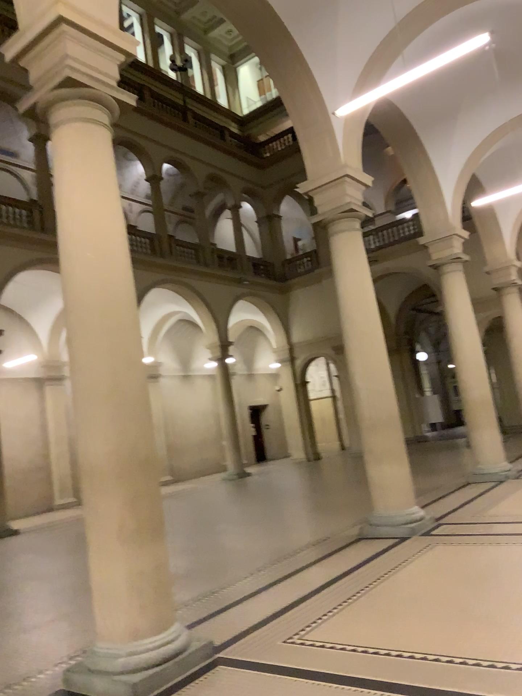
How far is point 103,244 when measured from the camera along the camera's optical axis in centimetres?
416

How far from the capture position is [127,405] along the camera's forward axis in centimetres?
401

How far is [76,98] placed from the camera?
4363 mm

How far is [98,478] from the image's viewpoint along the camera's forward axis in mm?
3891

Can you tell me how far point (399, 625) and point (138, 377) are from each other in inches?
97.6

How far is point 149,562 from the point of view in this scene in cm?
384

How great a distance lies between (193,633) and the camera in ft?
14.0

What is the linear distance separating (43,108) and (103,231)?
3.68ft

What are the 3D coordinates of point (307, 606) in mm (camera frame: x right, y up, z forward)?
(376, -2104, 4586)

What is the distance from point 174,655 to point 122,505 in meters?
1.03

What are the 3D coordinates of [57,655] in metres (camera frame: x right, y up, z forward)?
(-1.50, -2.32, 4.28)

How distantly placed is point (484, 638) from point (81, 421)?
2930mm

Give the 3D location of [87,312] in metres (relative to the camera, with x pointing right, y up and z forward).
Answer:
(-1.20, 0.19, 4.03)

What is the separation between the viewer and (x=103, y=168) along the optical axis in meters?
4.28

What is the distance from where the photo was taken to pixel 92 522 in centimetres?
387

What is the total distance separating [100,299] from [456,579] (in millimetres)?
3605

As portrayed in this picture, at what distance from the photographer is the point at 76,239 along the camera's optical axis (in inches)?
164
